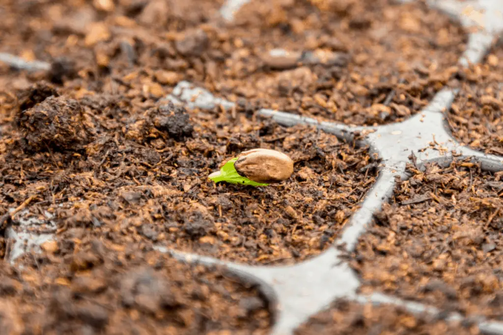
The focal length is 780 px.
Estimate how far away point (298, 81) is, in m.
0.152
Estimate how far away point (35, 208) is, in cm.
12.2
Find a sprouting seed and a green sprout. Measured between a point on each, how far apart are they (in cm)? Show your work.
Sprouting seed: at (255, 168), depth ≈ 12.2 cm
Green sprout: at (232, 175), depth ≈ 12.5 cm
Gap across the image ≈ 0.4 cm
Depth gap = 12.5 − 12.2 = 0.3 cm
Total distance = √(gap across the image² + depth gap²) = √(0.4² + 0.3²) = 0.5 cm
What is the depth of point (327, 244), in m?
0.116
